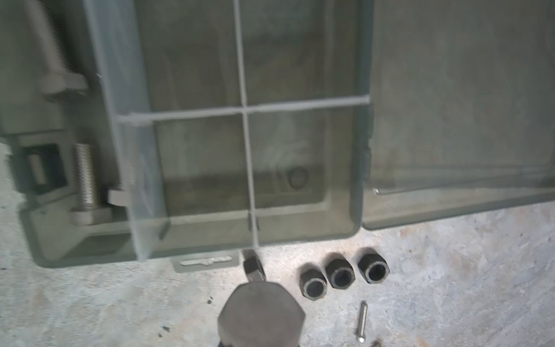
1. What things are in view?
There's an open plastic case with dividers, some bolts, several dark nut-like pieces, a small screw and a large hexagonal metal head.
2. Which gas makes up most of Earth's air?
Nitrogen
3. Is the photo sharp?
No, it's somewhat blurry, especially toward the top.
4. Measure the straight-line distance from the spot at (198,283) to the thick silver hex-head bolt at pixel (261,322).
15.2 cm
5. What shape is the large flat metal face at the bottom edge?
It looks hexagonal.
